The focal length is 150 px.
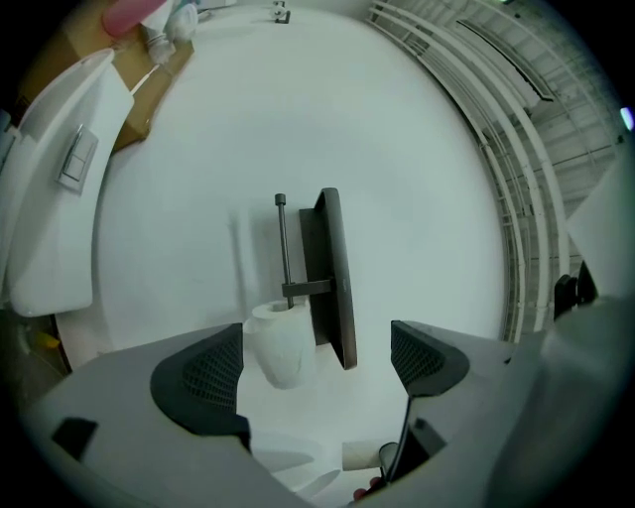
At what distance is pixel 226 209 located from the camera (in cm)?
26.8

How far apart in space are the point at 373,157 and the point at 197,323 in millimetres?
585

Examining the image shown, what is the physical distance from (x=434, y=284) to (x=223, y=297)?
1.773 feet

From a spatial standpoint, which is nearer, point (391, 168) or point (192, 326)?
point (192, 326)

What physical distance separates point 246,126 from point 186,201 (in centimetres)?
24.4

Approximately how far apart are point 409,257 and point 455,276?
25.6 cm

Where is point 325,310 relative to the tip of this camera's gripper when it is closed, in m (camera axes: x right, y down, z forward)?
(0.008, 0.060, 0.176)

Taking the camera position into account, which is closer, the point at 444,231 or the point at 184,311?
the point at 184,311

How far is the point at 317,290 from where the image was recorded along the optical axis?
0.677 feet

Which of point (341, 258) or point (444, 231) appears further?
point (444, 231)

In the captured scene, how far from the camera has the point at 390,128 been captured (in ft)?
1.34

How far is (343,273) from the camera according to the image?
0.19 meters

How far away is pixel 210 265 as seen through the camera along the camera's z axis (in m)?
0.25

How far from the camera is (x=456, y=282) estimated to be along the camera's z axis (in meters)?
0.41

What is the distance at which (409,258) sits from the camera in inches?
14.13

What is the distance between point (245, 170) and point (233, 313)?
298 millimetres

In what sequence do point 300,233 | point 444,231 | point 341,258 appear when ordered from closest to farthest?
point 341,258 → point 300,233 → point 444,231

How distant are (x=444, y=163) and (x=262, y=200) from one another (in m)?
0.73

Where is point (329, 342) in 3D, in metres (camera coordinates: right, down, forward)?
(0.026, 0.189, 0.287)

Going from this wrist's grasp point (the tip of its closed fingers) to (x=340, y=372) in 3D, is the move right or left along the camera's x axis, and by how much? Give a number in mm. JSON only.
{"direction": "right", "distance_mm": 46}

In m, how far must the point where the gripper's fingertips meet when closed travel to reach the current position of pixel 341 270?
0.09

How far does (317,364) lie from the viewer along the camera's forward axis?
28.4 cm

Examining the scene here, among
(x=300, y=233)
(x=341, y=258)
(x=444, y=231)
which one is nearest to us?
(x=341, y=258)

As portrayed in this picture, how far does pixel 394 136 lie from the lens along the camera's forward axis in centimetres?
40.6

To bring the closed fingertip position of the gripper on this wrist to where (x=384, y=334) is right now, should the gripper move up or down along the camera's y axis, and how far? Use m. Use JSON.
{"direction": "down", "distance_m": 0.149}

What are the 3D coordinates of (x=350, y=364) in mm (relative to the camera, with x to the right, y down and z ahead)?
(46, 157, 180)

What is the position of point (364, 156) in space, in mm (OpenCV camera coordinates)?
(128, -266, 359)
